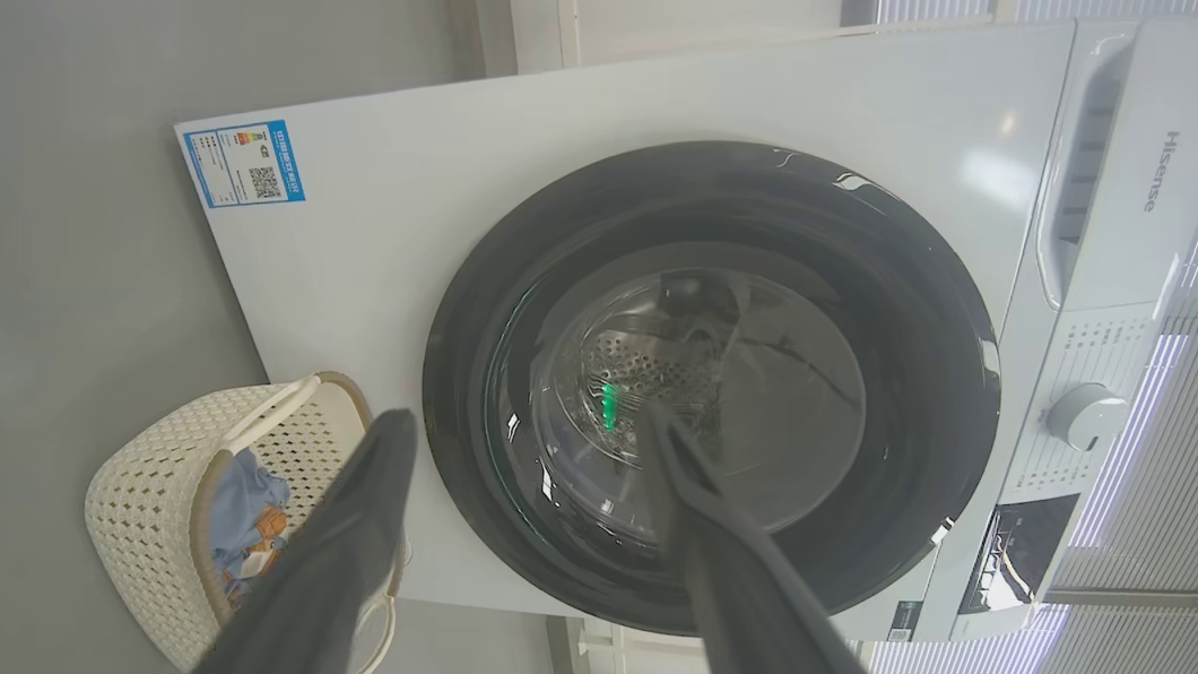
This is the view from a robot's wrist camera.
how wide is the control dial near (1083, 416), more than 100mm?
No.
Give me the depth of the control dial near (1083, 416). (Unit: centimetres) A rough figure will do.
Estimated at 44cm.
